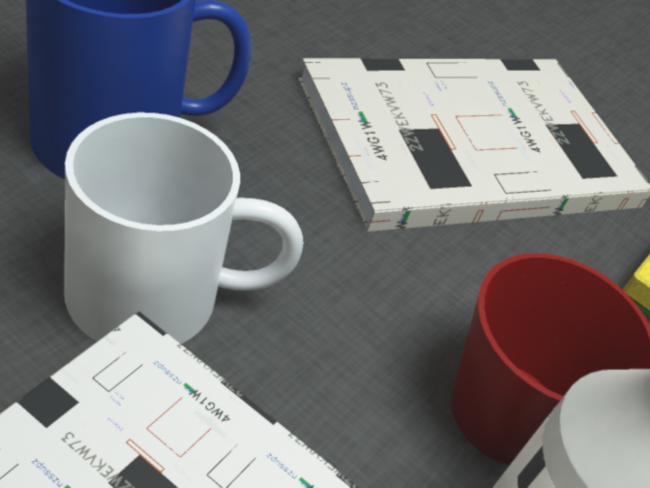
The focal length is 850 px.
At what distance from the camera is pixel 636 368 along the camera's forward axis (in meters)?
0.395

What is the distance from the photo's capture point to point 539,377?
17.97 inches

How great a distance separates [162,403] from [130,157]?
0.131 metres

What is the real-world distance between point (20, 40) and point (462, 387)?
1.190 ft

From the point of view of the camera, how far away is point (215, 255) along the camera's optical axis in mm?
394

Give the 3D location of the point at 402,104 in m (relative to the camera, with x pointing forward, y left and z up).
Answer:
(0.577, -0.053, 0.096)

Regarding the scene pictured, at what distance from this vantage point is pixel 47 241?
453mm

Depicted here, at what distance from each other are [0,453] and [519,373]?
0.210m

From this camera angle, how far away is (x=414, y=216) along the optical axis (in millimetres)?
515

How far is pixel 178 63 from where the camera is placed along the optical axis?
0.452m

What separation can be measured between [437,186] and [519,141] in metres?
0.089

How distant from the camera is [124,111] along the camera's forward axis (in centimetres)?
44.9

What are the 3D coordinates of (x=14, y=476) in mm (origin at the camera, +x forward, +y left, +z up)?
(315, 113, -85)

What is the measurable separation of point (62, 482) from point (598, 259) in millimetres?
363

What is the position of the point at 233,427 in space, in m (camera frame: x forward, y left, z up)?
(0.348, 0.037, -0.075)

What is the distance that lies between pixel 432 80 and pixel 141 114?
26.6 centimetres

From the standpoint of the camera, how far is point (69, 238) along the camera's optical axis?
387mm

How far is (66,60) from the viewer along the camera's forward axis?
42.6cm
